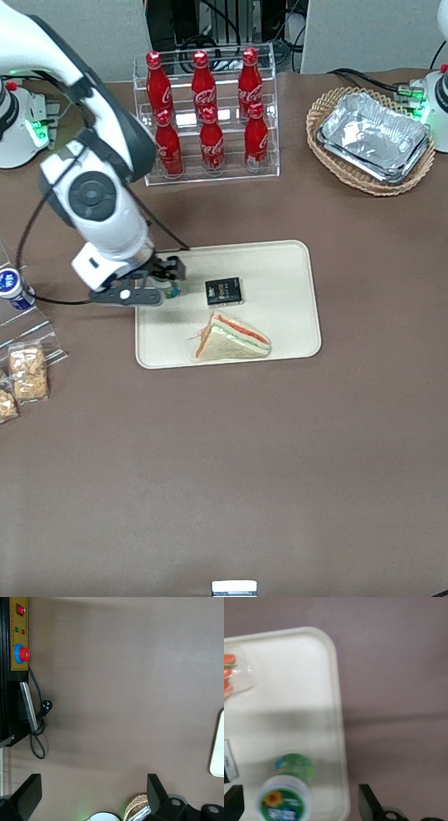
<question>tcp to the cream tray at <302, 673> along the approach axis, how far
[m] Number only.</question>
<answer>0.104</answer>
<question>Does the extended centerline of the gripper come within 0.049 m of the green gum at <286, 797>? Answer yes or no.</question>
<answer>yes</answer>
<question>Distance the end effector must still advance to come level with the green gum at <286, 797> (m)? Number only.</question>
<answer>0.022</answer>
